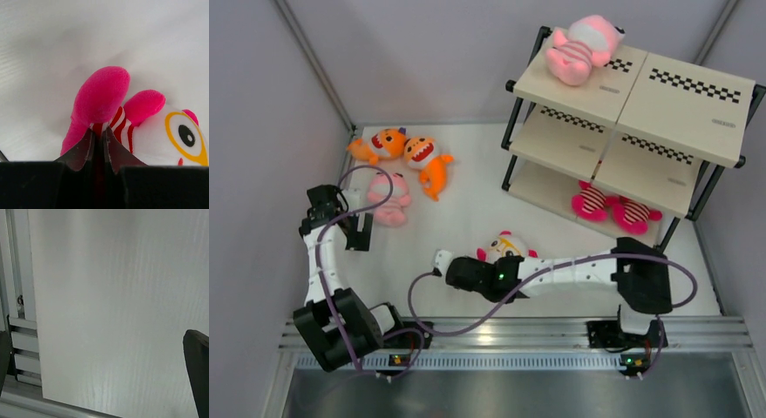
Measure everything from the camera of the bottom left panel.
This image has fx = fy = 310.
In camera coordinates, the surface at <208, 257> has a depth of 212 mm.
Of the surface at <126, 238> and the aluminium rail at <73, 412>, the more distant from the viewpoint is the aluminium rail at <73, 412>.
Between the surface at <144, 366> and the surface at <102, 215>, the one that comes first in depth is the surface at <102, 215>.
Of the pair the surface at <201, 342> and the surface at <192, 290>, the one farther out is the surface at <192, 290>.
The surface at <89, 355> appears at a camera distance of 283 mm.
